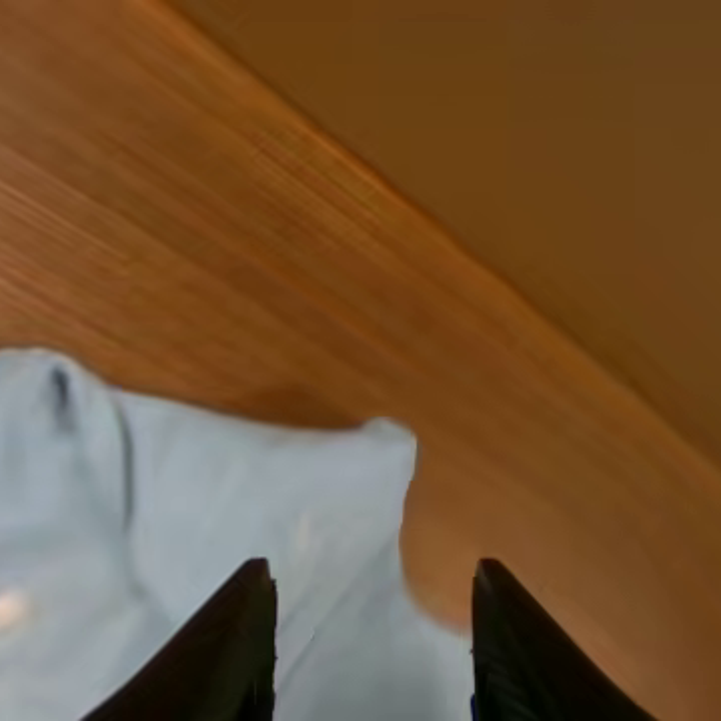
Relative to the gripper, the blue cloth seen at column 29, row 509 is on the left.
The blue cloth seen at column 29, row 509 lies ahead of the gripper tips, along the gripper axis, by 0.121 metres.
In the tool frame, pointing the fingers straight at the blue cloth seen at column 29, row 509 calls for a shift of 0.131 metres left and 0.083 metres down.
